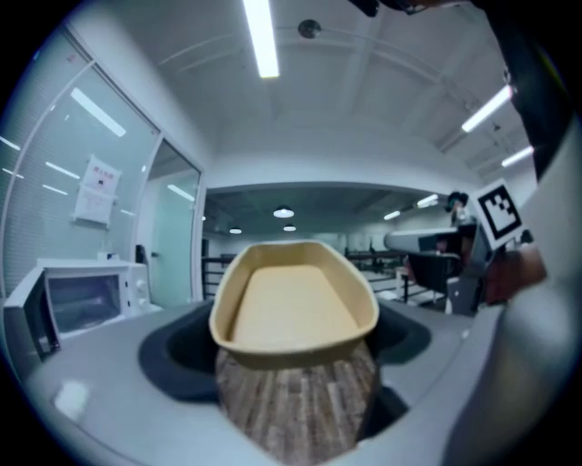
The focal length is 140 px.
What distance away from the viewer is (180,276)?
5.105 feet

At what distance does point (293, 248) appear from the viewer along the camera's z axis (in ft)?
0.543

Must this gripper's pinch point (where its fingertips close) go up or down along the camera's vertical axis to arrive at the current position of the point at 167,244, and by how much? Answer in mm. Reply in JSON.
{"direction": "down", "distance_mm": 90}

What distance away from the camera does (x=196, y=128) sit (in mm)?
1509

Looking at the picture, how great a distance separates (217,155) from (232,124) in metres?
0.803

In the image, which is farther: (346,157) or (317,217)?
(317,217)

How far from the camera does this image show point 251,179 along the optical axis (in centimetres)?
199.6

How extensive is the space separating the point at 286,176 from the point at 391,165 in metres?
1.932

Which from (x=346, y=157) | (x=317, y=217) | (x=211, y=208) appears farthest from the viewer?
(x=317, y=217)

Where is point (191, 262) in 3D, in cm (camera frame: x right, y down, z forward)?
(-143.4, 41.3, 166.2)

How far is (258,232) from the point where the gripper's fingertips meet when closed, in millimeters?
6097

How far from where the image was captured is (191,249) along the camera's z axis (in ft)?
5.528

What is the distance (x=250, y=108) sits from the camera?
6.307ft

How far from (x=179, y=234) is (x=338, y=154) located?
2749mm

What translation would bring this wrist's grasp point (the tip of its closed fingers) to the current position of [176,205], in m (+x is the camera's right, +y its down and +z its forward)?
(-1.617, -0.446, 1.443)

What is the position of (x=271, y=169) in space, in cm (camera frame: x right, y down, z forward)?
(-33.4, -99.8, 201.7)

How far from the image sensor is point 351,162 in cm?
203.1

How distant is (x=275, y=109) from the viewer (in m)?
2.004

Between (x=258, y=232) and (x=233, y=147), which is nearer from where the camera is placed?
(x=233, y=147)

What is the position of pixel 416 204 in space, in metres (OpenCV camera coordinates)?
(5.254, -1.245, 4.625)

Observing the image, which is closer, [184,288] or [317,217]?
[184,288]

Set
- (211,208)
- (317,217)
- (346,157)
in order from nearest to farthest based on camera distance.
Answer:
1. (346,157)
2. (211,208)
3. (317,217)

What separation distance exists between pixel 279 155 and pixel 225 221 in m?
3.968

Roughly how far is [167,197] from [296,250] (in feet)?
6.950

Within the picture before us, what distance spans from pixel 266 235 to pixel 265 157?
4.218 meters

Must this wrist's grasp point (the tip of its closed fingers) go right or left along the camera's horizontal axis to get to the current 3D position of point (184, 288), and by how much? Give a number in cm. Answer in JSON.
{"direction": "left", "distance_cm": 154.5}

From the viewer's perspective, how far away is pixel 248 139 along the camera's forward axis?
2.130 meters
